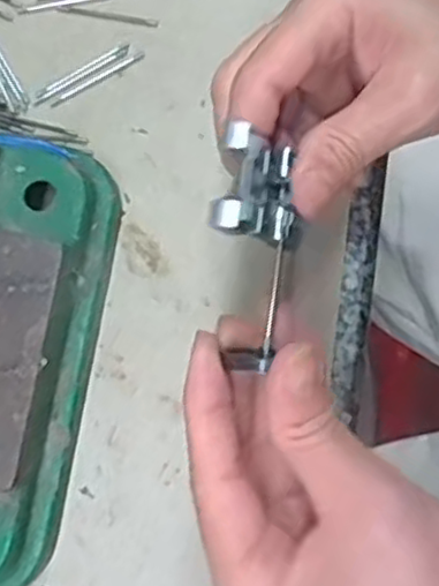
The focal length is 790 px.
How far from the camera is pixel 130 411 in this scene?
1.018 feet

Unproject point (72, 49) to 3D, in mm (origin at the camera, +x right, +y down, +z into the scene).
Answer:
(-64, -105, 333)

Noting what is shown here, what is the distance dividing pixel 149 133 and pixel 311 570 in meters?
0.18

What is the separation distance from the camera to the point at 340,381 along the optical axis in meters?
0.31

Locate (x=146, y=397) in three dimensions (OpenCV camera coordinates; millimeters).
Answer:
(-27, 39, 310)

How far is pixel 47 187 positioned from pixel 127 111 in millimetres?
53

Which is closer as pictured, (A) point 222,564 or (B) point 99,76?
(A) point 222,564

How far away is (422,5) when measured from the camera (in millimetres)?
238

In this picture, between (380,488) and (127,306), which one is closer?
(380,488)

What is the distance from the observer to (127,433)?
12.18 inches

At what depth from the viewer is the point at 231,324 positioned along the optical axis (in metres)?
0.26

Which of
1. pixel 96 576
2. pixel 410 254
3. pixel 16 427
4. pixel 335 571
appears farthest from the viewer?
pixel 410 254

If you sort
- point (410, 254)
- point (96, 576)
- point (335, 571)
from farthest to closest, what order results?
1. point (410, 254)
2. point (96, 576)
3. point (335, 571)

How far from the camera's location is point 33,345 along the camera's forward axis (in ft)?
0.90

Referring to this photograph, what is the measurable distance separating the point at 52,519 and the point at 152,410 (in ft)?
0.17

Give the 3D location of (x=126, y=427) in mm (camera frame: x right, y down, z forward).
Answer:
(-35, 50, 310)

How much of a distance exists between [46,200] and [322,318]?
4.54 inches

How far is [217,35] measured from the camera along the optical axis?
0.33m

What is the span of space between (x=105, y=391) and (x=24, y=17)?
0.16 metres

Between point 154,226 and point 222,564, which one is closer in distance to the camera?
point 222,564

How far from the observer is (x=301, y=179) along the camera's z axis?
0.24m

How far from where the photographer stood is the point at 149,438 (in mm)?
309

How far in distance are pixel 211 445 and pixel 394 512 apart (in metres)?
0.05
